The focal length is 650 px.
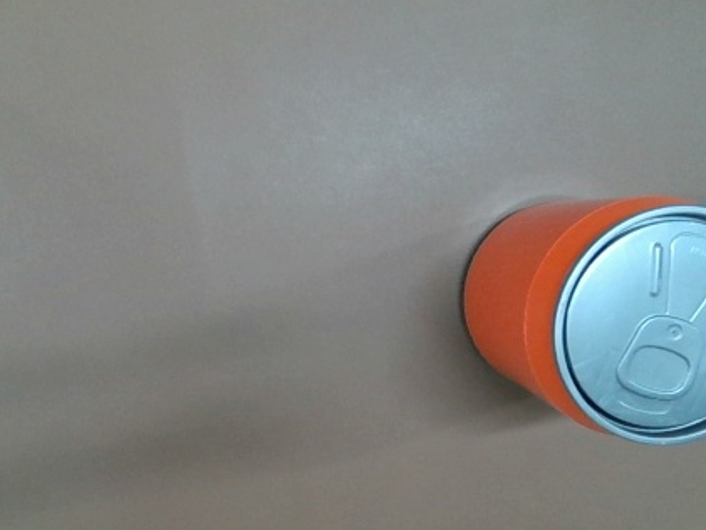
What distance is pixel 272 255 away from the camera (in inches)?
24.88

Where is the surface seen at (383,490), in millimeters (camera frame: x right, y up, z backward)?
(31, -235, -662)

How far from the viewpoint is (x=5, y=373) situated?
0.615 meters

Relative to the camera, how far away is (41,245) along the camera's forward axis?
1.999 feet

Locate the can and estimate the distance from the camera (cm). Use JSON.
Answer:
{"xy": [628, 321], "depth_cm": 45.4}

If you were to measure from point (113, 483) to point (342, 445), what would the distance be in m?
0.241

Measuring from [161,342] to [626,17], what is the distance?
1.768 feet

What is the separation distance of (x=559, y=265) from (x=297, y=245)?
25.9cm

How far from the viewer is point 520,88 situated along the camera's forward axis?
64.3cm

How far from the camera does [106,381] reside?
0.625 m

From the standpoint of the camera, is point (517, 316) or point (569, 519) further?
point (569, 519)

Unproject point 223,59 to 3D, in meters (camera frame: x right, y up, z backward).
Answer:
(-0.121, 0.191, -0.614)

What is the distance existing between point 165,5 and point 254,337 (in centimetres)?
32.2

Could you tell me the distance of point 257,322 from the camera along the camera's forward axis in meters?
0.636

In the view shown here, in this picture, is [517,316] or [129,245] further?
[129,245]

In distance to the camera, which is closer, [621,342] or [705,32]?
[621,342]

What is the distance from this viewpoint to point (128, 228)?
616 millimetres

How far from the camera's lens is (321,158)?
0.629 m
